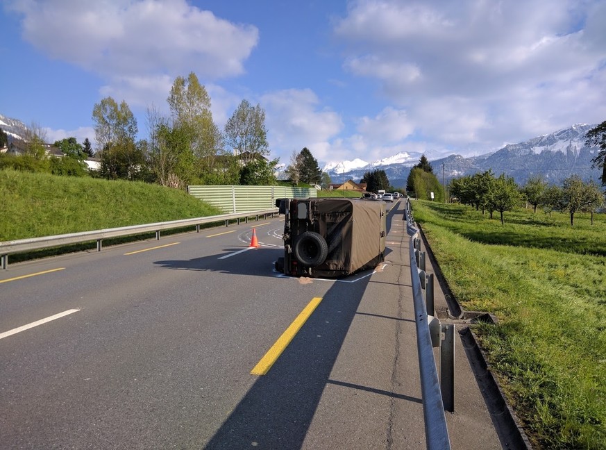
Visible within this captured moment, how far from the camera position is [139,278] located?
842cm

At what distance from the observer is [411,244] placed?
25.9ft

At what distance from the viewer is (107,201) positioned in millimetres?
20547

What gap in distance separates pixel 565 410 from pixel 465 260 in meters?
8.30

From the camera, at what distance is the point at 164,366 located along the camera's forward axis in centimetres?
408

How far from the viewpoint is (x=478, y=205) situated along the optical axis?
47.7 meters

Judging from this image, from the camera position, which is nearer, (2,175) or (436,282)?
(436,282)

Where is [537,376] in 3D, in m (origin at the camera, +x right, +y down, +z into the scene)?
(2.15, 1.39, 3.75)

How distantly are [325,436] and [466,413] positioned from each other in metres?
1.21

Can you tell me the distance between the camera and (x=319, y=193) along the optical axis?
3024 inches

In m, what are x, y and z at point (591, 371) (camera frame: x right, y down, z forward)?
(2.95, 1.49, 4.18)

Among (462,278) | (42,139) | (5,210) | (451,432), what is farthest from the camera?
(42,139)

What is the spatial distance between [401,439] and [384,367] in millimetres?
1241

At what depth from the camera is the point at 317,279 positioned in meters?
8.45

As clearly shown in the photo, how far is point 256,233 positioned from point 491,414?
15579mm

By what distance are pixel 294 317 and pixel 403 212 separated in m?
30.6

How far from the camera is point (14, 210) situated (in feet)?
50.2

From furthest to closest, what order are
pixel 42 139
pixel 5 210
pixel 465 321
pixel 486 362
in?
1. pixel 42 139
2. pixel 5 210
3. pixel 465 321
4. pixel 486 362

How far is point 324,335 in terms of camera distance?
500cm

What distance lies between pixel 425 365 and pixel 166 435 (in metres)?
1.88

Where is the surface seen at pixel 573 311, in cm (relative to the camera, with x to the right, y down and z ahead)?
(505, 161, 764)

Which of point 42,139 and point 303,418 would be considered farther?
point 42,139
